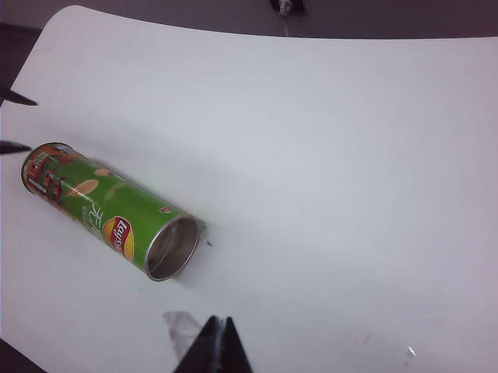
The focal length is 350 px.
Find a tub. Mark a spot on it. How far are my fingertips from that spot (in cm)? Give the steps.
Where the fingertips would meet: at (220, 323), depth: about 9.6 cm
Tub: at (105, 210), depth: about 33.2 cm
Forward = object depth - fingertip depth = 33.2 - 9.6 = 23.6 cm
Right of the fingertips: about -13.0 cm
Down from the fingertips: about -1.3 cm
Straight-line distance = sqrt(forward^2 + right^2 + down^2) = sqrt(23.6^2 + (-13.0)^2 + (-1.3)^2) = 27.0 cm
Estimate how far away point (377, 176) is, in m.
0.336
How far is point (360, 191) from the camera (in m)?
0.336
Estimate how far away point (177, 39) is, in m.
0.484
